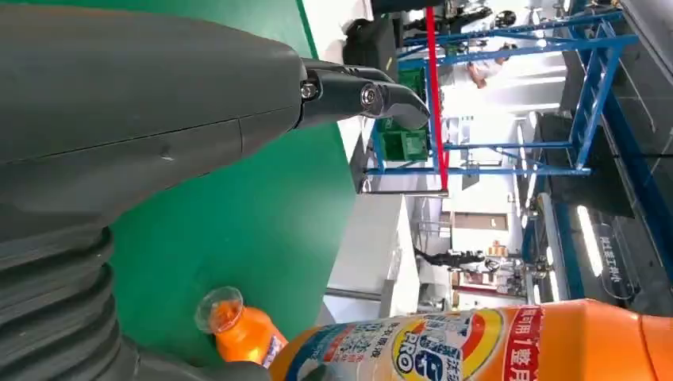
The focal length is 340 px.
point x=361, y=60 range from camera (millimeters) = 882
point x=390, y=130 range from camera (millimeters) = 2830
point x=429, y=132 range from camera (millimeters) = 2738
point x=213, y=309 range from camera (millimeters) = 427
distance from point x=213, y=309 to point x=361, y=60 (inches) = 27.6
